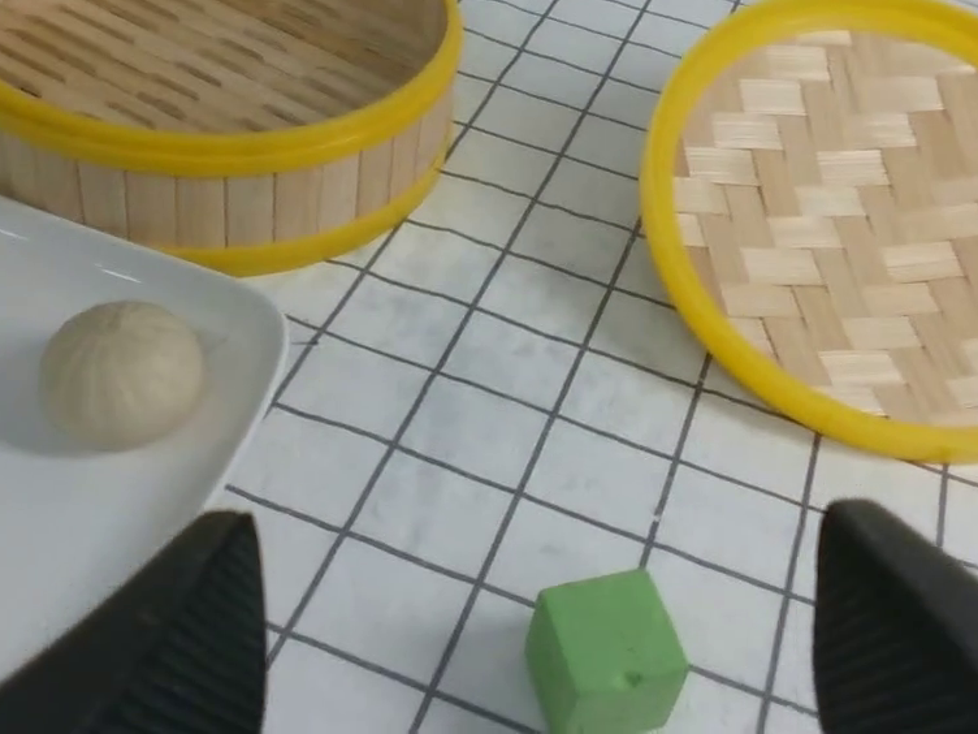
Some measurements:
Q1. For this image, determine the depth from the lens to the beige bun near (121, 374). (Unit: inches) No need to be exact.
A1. Around 15 in.

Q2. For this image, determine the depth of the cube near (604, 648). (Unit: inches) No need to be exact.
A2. Around 13 in.

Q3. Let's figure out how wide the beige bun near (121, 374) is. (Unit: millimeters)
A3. Around 52 mm.

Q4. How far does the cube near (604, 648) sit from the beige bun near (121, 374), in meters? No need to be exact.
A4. Around 0.17 m.

